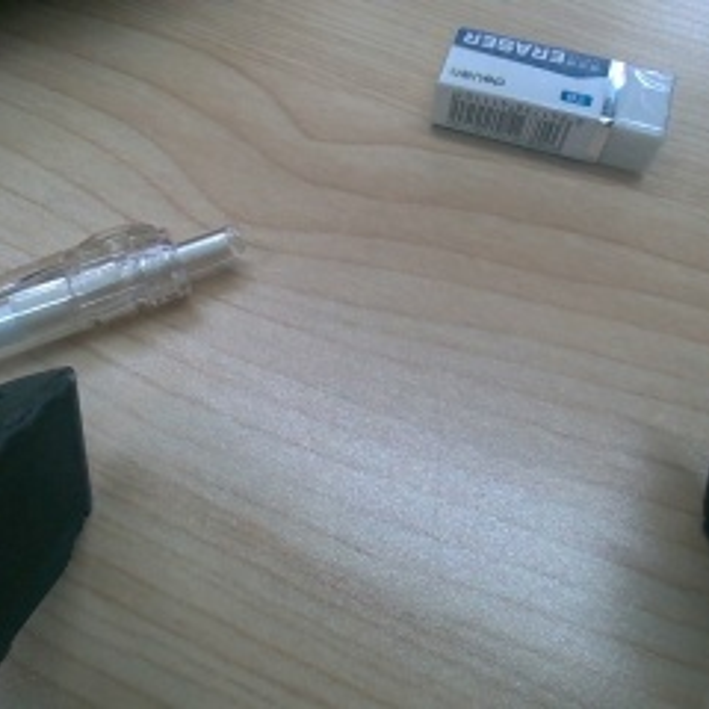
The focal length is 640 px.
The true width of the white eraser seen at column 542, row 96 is 0.019 m.
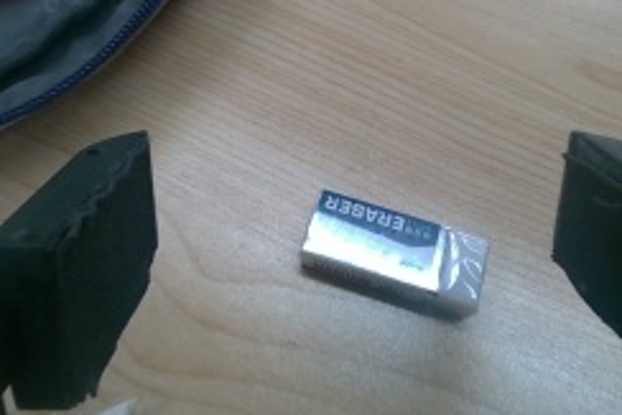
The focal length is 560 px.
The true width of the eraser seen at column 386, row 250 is 0.020 m.
